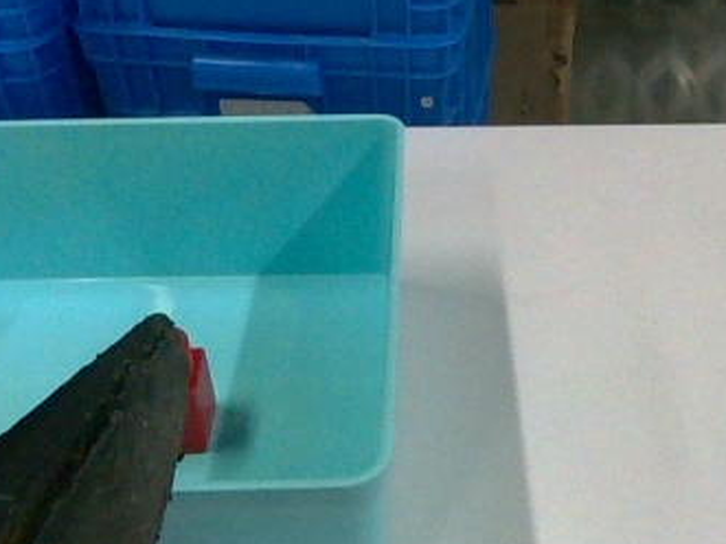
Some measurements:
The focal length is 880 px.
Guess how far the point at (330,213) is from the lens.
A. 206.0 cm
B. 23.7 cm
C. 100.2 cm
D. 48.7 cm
D
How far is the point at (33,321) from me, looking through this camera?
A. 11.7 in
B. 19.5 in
B
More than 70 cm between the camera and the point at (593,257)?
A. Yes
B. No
B
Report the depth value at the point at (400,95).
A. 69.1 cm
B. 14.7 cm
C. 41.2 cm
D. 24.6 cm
A
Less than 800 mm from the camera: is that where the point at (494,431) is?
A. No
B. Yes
B
